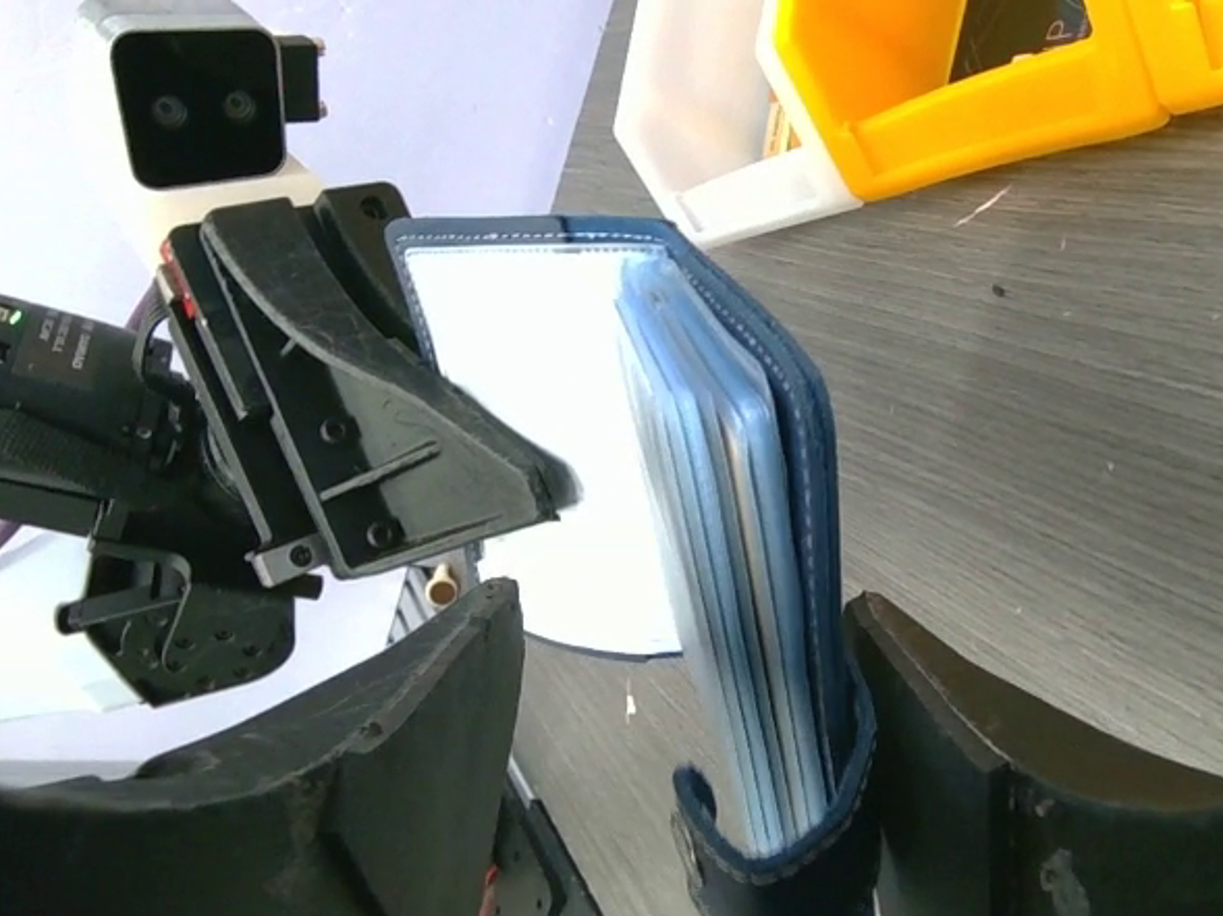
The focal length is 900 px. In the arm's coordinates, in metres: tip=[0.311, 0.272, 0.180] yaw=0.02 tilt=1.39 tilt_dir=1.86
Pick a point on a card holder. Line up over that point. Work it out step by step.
Card holder: pixel (592, 331)
Where the gripper would land: (1191, 694)
Error right in the image ≈ -0.011 m
Error up in the image ≈ 0.052 m
Image right, in the arm's axes = (cos(yaw), sin(yaw)) = (cos(0.02), sin(0.02)) = (1.000, 0.020)
Image up, in the arm's axes = (-sin(yaw), cos(yaw)) = (-0.020, 1.000)
Move = error right × image right + error up × image up = -0.011 × (1.000, 0.020) + 0.052 × (-0.020, 1.000) = (-0.012, 0.052) m
Goal = tip + move = (0.311, 0.272) + (-0.012, 0.052) = (0.299, 0.324) m
Distance to move = √((-0.012)² + 0.052²) = 0.053 m
Lined up to begin with (within 0.02 m)? 0.053 ≥ 0.02, so no
